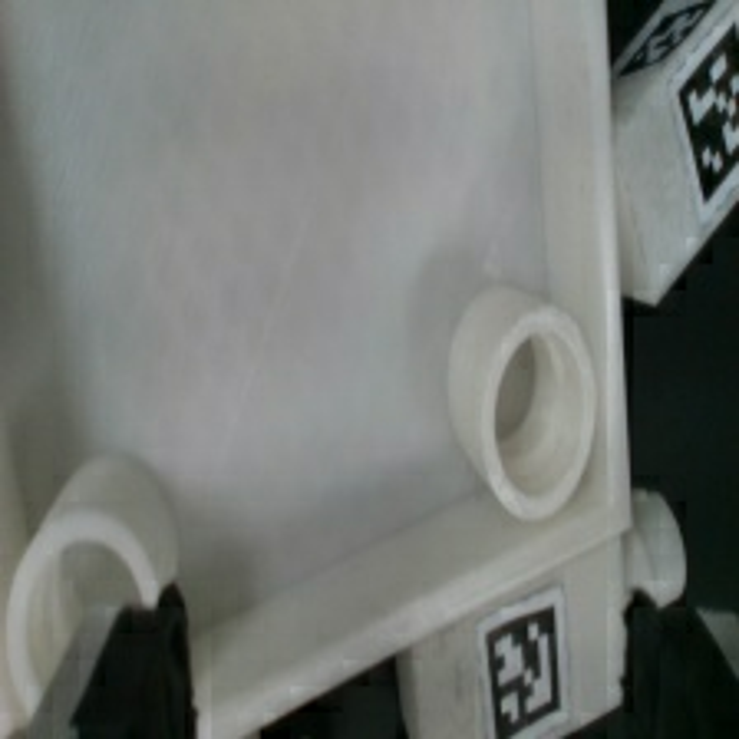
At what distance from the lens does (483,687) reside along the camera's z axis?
5.55 inches

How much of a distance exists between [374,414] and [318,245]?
3.2 centimetres

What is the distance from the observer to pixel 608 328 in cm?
14.1

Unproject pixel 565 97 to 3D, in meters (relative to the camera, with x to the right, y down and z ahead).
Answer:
(0.053, -0.041, 0.144)

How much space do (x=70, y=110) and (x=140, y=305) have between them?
0.031 metres

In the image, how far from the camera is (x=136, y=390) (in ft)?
0.462

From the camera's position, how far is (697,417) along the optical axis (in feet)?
0.605

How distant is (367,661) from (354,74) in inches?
3.51

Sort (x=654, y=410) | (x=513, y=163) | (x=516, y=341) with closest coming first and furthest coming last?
(x=516, y=341)
(x=513, y=163)
(x=654, y=410)

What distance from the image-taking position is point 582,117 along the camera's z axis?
0.138 meters

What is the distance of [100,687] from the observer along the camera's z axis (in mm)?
68

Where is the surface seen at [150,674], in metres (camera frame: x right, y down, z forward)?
(-0.031, 0.024, 0.071)

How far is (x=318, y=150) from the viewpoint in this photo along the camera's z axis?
14.4 cm

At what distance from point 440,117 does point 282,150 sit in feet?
0.150

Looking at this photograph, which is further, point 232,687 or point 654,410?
point 654,410

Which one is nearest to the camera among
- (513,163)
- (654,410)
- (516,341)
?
(516,341)

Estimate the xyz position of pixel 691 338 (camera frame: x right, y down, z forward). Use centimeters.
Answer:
(10.9, -0.5, 18.0)

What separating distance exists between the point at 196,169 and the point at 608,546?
0.127 metres

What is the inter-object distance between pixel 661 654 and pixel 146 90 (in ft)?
0.430

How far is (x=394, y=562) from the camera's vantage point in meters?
0.150

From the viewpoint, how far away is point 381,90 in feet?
0.480

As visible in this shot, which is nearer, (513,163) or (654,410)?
(513,163)
